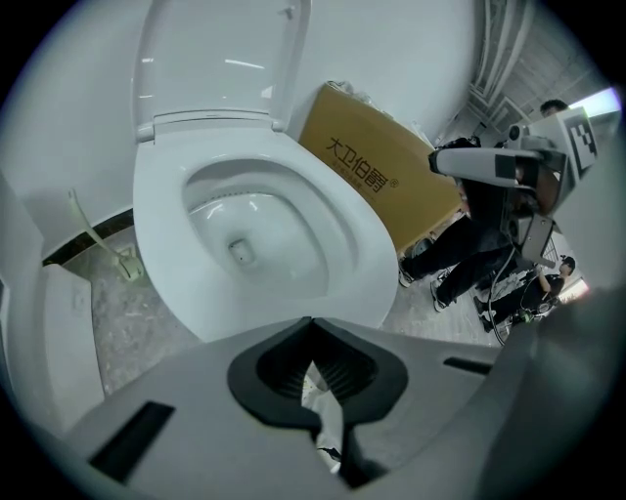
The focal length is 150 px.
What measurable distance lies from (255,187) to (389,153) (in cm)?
49.5

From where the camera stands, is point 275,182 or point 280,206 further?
point 280,206

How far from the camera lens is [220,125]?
25.1cm

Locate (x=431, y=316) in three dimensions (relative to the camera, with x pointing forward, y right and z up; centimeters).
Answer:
(92.2, 96.5, -56.3)

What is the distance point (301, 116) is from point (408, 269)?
3.909 feet

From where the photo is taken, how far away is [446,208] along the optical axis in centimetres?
40.6

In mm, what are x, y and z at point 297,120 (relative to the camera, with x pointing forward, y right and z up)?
(626, -71, 662)

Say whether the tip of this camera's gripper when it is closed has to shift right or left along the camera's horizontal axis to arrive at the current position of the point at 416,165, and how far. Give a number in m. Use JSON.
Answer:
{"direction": "right", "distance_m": 0.366}

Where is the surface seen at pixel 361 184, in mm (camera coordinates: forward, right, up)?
(592, 217, 274)

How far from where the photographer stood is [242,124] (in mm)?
282

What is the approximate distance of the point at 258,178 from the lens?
343mm

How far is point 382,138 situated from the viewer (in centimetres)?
45.1

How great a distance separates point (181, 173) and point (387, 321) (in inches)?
40.26

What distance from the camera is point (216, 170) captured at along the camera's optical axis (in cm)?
24.8

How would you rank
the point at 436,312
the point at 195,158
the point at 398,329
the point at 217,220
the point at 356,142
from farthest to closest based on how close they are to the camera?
the point at 436,312 > the point at 398,329 > the point at 356,142 > the point at 217,220 > the point at 195,158

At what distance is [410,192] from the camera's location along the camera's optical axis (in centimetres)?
47.5

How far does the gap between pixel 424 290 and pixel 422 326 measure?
317mm

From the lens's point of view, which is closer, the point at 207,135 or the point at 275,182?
the point at 207,135

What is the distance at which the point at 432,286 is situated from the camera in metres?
1.053

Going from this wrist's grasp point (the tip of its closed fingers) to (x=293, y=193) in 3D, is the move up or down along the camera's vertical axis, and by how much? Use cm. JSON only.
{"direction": "up", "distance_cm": 18.7}

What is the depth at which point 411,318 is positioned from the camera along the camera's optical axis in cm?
82.6

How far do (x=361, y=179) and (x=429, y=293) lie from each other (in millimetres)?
1149

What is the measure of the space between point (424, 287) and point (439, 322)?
0.348 m

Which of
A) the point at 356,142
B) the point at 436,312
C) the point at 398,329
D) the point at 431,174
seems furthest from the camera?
the point at 436,312

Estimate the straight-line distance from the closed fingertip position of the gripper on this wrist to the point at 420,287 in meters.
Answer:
1.274

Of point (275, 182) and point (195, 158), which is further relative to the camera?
point (275, 182)

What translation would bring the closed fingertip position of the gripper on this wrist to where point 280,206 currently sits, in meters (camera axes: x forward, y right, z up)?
(0.299, -0.098, 0.170)
